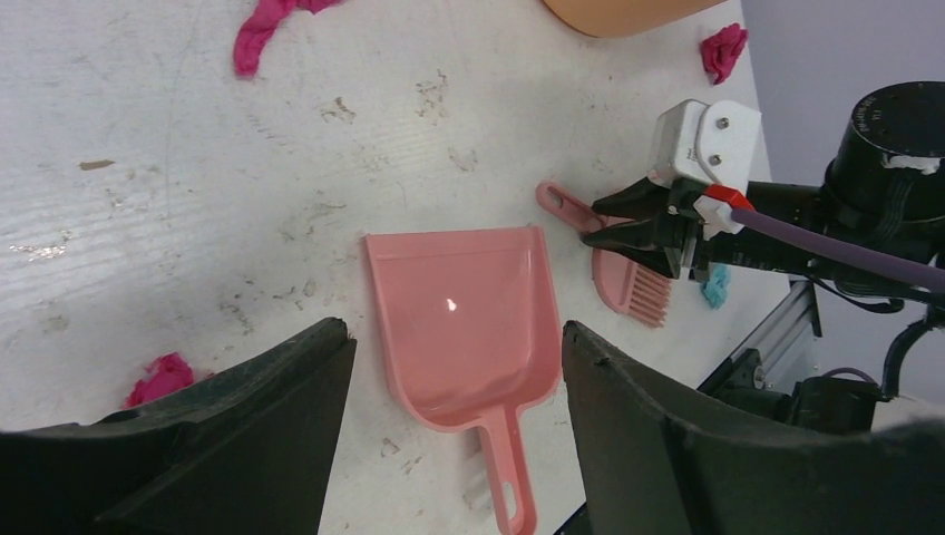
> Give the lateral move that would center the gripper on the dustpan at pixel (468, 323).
Right 0.3 centimeters
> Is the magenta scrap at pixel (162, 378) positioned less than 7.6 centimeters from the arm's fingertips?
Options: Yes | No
No
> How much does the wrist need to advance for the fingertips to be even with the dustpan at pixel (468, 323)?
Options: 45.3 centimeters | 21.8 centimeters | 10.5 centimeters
10.5 centimeters
